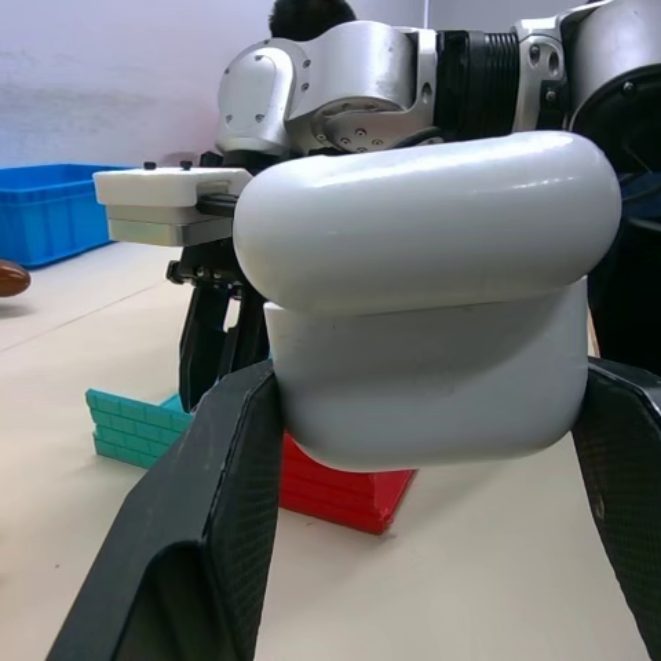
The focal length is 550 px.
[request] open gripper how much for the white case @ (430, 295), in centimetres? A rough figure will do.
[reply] 5
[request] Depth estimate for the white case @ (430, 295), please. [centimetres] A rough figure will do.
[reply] 8
